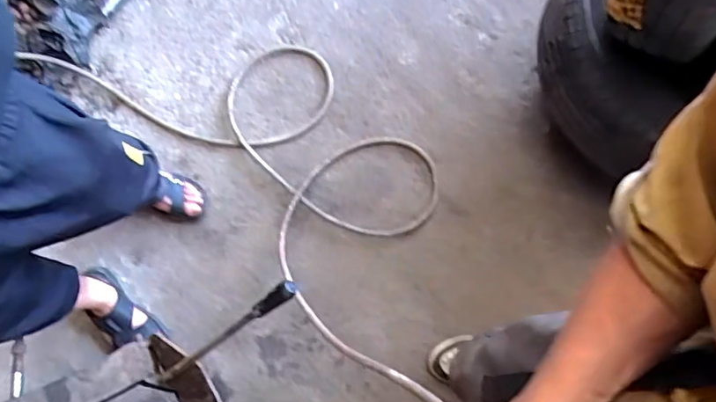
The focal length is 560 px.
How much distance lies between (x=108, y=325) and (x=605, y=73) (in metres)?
1.109

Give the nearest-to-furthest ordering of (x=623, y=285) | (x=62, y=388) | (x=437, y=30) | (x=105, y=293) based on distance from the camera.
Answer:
(x=623, y=285), (x=62, y=388), (x=105, y=293), (x=437, y=30)

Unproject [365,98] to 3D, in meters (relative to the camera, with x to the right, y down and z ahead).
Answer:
(0.015, -0.263, 1.443)

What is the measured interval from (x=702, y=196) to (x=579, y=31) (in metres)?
0.772

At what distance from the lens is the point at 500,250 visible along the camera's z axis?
140.0 cm

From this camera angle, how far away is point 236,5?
143.1cm

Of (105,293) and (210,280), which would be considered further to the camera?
(210,280)

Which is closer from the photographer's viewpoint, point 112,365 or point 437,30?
point 112,365

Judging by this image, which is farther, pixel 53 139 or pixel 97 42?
pixel 97 42

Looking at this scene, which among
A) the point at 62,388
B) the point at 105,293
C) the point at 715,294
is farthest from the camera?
the point at 105,293

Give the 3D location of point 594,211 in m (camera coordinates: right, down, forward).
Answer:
(0.572, 0.025, 1.424)

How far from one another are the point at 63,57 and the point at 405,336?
3.590 feet

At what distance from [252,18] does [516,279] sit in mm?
940

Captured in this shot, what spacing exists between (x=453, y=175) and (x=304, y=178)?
0.365m

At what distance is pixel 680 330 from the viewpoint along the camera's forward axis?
40.5 centimetres

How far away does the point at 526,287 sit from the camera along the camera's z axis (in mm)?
1404

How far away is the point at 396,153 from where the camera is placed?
1409mm

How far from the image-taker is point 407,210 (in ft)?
4.534

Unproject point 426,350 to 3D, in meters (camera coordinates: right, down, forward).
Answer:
(0.156, 0.348, 1.322)

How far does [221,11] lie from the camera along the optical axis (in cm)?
143.3

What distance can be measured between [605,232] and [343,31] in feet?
2.691

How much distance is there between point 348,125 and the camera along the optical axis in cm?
141.3

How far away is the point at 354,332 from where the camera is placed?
1317 millimetres
